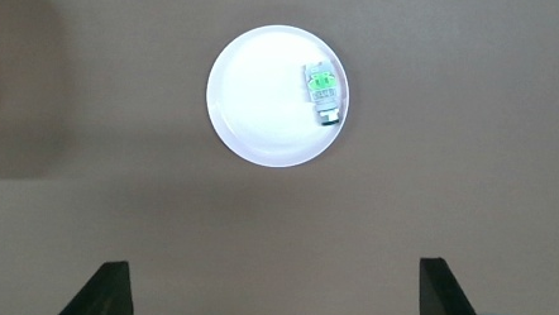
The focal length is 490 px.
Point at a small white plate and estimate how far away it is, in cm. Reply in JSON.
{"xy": [258, 100], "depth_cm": 64.6}
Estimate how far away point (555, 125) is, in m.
0.654
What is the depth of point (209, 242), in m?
0.665
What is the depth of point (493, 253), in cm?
66.4
